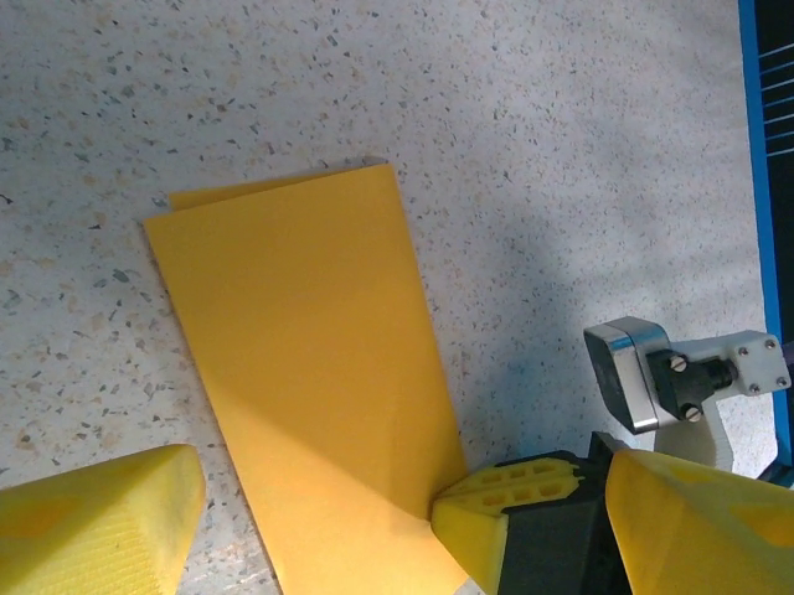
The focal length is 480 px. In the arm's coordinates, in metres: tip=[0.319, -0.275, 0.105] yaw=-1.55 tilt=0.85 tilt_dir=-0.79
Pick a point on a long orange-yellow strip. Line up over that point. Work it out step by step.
Long orange-yellow strip: at (304, 372)
Going straight down, the gripper lands at: (232, 412)
Error right in the picture ≈ 0.027 m
Error up in the picture ≈ 0.012 m
Picture right, in the arm's axes = (cos(yaw), sin(yaw)) = (cos(-1.55), sin(-1.55)) = (0.021, -1.000)
Picture up, in the arm's axes = (-sin(yaw), cos(yaw)) = (1.000, 0.021)
Move = error right × picture right + error up × picture up = 0.027 × (0.021, -1.000) + 0.012 × (1.000, 0.021) = (0.013, -0.027) m
Goal = tip + move = (0.319, -0.275) + (0.013, -0.027) = (0.332, -0.302) m
Distance to move = √(0.013² + (-0.027)²) = 0.030 m
Lined up before moving (within 0.02 m)? 0.030 ≥ 0.02, so no
